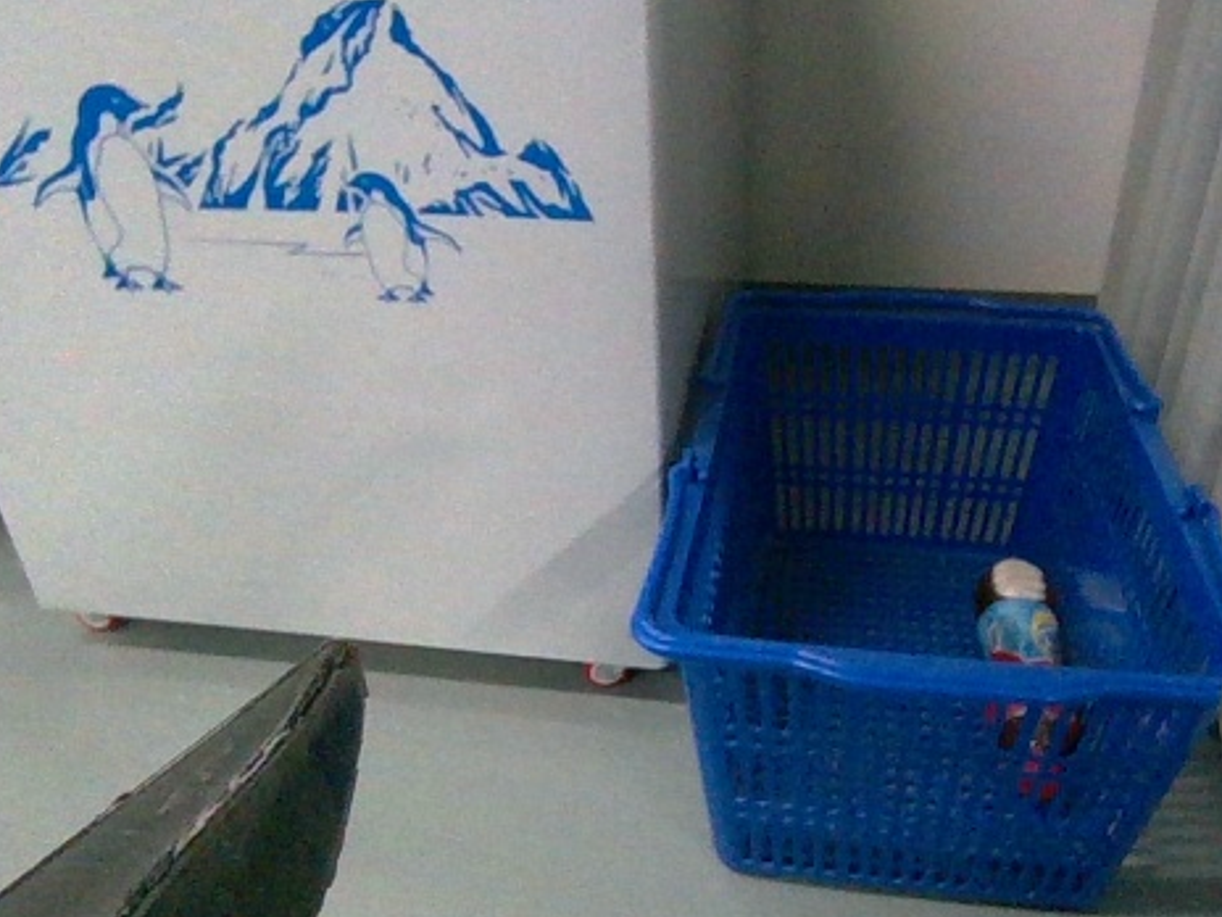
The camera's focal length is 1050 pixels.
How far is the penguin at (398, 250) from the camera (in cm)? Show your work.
True span ~ 6.4 cm
Edge pixels: (347, 203), (429, 278)
Span in pixels = sqrt((429 - 347)**2 + (278 - 203)**2) = 111 px
Distance from the camera = focal length * true span / span in pixels = 1050 * 6.4 / 111 = 60.5 cm
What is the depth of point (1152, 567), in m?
0.647
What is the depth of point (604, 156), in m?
0.599
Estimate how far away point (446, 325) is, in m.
0.663
